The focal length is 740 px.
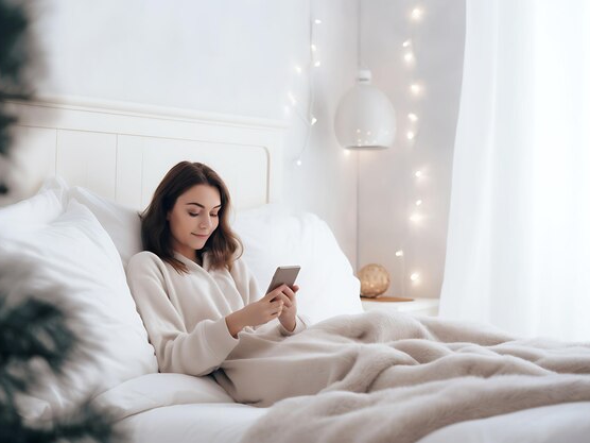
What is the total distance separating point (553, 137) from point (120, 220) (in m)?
1.58

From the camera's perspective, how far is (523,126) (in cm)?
271

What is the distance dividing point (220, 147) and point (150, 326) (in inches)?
38.2

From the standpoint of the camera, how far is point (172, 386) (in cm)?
155

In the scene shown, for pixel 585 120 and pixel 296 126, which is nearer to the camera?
pixel 585 120

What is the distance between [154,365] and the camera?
168 cm

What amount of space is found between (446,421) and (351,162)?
2309mm

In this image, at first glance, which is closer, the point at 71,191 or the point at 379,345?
the point at 379,345

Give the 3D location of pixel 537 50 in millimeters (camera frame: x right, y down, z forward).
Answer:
(891, -628, 2700)

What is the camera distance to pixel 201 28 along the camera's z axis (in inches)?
105

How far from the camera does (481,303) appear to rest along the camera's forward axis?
2.79 m

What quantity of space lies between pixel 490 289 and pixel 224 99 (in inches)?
48.1

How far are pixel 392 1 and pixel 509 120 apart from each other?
0.89 metres

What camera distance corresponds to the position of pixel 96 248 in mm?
1726

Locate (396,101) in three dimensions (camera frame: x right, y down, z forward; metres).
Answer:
(0.45, -0.53, 3.27)

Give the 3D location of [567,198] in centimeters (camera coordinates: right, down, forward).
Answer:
(97, -8, 262)

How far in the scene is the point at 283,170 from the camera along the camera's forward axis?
300cm

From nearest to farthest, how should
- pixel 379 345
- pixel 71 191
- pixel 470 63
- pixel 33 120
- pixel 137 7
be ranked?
pixel 33 120 → pixel 379 345 → pixel 71 191 → pixel 137 7 → pixel 470 63

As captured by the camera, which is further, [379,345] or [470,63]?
[470,63]

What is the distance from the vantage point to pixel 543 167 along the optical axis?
268cm

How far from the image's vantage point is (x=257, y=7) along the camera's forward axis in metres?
2.88

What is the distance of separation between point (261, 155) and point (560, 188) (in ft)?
3.59

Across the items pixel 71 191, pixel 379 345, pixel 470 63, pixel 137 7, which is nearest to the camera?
pixel 379 345
